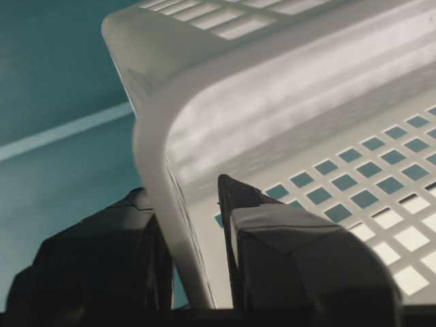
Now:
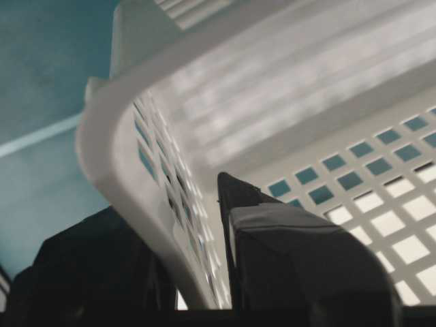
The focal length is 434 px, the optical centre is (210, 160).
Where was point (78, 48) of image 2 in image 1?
[26, 59]
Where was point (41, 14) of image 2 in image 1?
out of view
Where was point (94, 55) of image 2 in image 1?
[47, 69]
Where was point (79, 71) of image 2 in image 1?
[26, 88]
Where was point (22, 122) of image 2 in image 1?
out of view
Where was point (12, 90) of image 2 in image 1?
out of view
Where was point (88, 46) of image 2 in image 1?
[40, 58]
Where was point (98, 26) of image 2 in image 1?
[55, 34]
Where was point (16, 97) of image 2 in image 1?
out of view
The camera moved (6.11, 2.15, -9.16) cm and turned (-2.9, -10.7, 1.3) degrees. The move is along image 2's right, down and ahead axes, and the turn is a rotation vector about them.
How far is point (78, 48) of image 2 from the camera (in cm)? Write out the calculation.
Match in image 1: (26, 59)
Lens distortion: small
With the camera's turn undone = (26, 59) rotated by (2.9, 10.7, -1.3) degrees = (112, 45)
Disparity in x = 112 - 78 = 34 px
Pixels from centre = 112 - 210 = -98 px
Depth = (focal length × move right - pixels from centre × move ahead) / disparity = (434 × 6.11 - (-98) × (-9.16)) / 34 = (2651.74 - 897.68) / 34 = 1754.06 / 34 = 51.6 cm
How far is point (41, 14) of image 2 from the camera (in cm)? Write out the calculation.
Match in image 1: out of view, so can't triangulate
Estimated depth ≈ 49.7 cm
